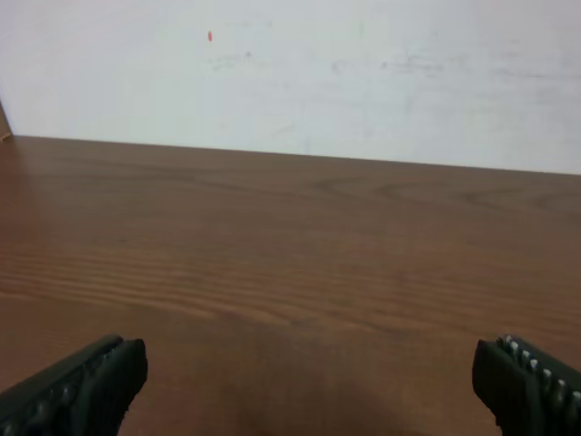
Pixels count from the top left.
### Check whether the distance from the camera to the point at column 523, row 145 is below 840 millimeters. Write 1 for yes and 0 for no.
1

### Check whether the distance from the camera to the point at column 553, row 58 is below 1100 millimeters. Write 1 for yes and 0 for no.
1

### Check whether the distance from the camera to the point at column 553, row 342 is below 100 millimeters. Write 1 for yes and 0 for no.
0

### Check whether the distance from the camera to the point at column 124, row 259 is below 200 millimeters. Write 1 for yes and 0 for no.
0

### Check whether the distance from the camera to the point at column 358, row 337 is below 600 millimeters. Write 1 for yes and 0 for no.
1

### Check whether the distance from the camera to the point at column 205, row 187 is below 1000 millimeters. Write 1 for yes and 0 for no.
1

